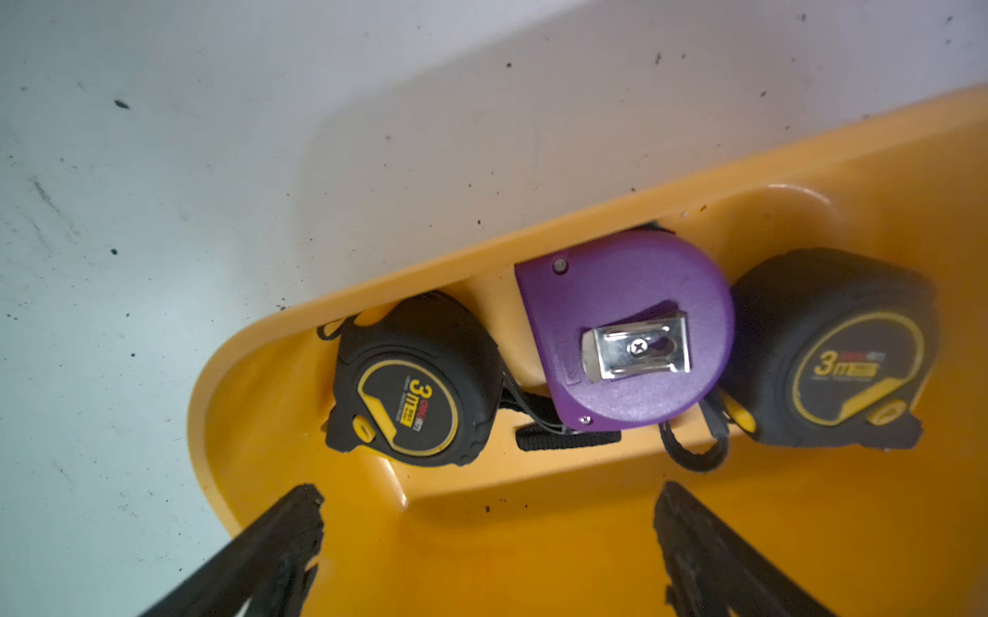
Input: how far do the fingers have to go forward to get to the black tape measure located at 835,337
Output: ~26 millimeters
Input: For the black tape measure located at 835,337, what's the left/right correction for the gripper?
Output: Right 104 millimeters
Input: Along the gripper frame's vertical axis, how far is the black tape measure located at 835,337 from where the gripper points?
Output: Up 33 millimeters
